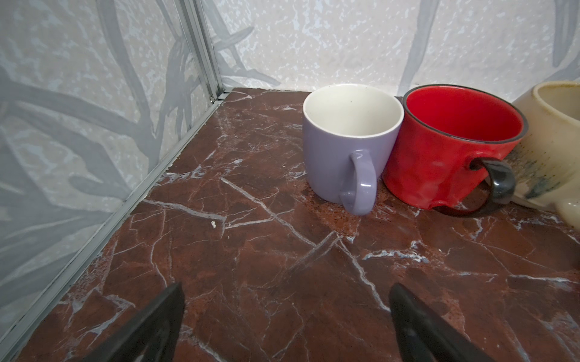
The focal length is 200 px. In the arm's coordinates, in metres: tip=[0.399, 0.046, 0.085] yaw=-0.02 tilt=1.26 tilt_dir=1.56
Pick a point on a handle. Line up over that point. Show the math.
Handle: pixel (357, 199)
Going straight down, the gripper lands at: (293, 334)
Offset right in the image: about 0.051 m
Offset up in the image: about 0.065 m
Image right, in the arm's axes = (cos(yaw), sin(yaw)) = (cos(-0.02), sin(-0.02)) = (1.000, -0.020)
Image up, in the arm's axes = (-sin(yaw), cos(yaw)) = (0.020, 1.000)
Move = offset right * image right + offset up * image up = 0.051 * (1.000, -0.020) + 0.065 * (0.020, 1.000) = (0.052, 0.064) m
Goal = tip + move = (0.399, 0.046) + (0.052, 0.064) = (0.451, 0.110) m
Distance to move = sqrt(0.052^2 + 0.064^2) = 0.082 m
Lined up before moving (within 0.02 m)? 0.082 >= 0.02, so no
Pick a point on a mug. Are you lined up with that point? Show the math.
Mug: pixel (353, 115)
Going straight down, the gripper lands at: (293, 334)
Offset right in the image: about 0.071 m
Offset up in the image: about 0.164 m
Image right, in the arm's axes = (cos(yaw), sin(yaw)) = (cos(-0.02), sin(-0.02)) = (1.000, -0.020)
Image up, in the arm's axes = (-sin(yaw), cos(yaw)) = (0.020, 1.000)
Move = offset right * image right + offset up * image up = 0.071 * (1.000, -0.020) + 0.164 * (0.020, 1.000) = (0.074, 0.163) m
Goal = tip + move = (0.399, 0.046) + (0.074, 0.163) = (0.473, 0.209) m
Distance to move = sqrt(0.074^2 + 0.163^2) = 0.179 m
Lined up (within 0.02 m)? 0.179 >= 0.02, so no
